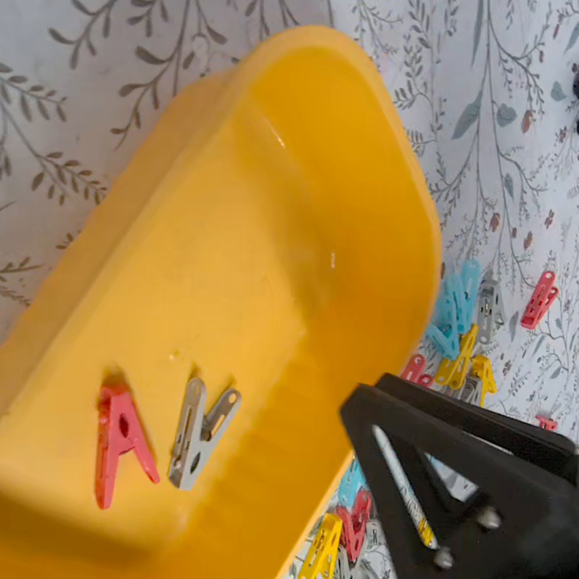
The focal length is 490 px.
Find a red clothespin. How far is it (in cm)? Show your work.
Location: (548, 292)
Endpoints: (529, 329), (554, 273)
Span in the image = √((554 − 529)² + (329 − 273)²) = 61 px
Real span ≈ 5.9 cm
Distance from the camera = focal length × real span / span in the image = 490 × 5.9 / 61 = 47.4 cm
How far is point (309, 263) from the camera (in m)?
0.272
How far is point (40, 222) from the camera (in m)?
0.182
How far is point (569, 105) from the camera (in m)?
0.426
